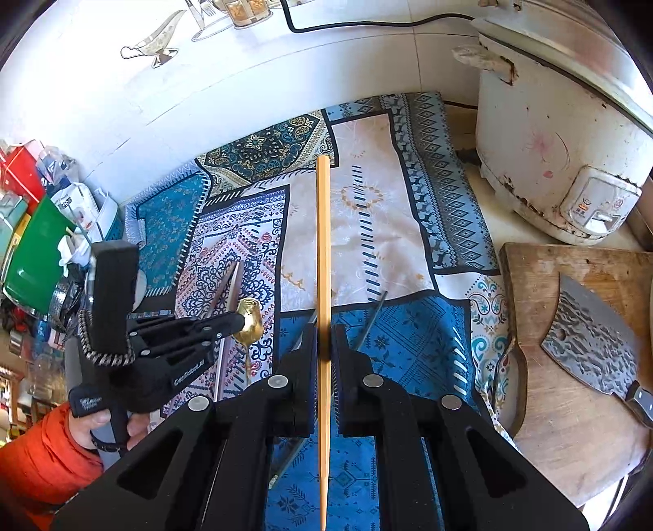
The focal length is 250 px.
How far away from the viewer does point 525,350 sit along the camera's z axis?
158 millimetres

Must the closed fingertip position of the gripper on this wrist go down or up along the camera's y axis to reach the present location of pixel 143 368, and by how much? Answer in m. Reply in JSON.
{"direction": "down", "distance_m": 0.027}

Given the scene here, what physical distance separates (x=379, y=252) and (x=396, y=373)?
12.7 cm

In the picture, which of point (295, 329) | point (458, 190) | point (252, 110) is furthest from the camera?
point (252, 110)

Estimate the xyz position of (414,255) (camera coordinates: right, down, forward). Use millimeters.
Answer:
(98, -15, 247)

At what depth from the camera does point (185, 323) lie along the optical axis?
212mm

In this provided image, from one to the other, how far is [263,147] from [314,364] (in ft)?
1.26

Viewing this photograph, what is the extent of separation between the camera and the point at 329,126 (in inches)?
13.69

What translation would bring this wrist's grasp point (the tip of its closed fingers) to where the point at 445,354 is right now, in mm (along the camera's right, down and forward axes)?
(106, 36, 57)

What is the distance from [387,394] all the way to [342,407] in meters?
0.01

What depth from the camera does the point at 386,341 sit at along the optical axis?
223 mm

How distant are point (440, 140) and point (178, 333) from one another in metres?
0.38

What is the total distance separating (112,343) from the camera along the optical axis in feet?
0.35

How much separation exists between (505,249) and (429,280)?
94 mm

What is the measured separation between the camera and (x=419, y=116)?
28.8 centimetres

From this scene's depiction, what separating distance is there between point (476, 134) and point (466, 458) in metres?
0.35

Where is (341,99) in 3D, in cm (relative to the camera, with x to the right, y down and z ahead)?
(3.3, -25.7, 31.5)

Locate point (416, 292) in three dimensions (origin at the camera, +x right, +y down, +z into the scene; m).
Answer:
(0.092, 0.021, 0.225)

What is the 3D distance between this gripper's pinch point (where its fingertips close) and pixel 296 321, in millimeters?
135

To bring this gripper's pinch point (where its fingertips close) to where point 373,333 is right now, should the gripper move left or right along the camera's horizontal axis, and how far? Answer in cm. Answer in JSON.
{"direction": "right", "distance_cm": 5.0}

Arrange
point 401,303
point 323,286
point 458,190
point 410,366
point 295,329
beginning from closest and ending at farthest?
point 323,286, point 410,366, point 401,303, point 295,329, point 458,190

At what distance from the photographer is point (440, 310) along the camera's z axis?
20.2cm

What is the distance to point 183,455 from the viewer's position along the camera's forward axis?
4.4 centimetres

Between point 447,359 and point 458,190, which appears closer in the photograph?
point 447,359

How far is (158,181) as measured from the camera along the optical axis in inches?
16.48

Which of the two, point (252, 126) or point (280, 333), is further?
point (252, 126)
